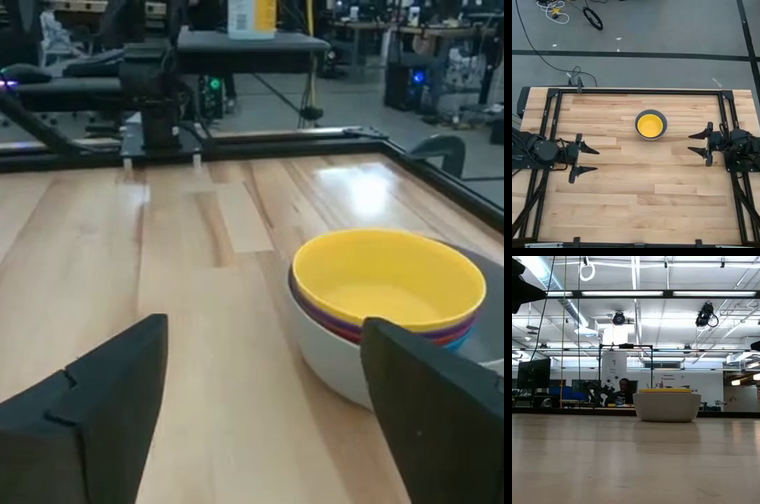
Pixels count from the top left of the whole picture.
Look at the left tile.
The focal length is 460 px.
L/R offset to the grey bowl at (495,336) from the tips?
162 mm right.
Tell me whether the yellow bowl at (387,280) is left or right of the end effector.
Right.
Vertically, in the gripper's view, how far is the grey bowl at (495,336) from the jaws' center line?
98 mm down.
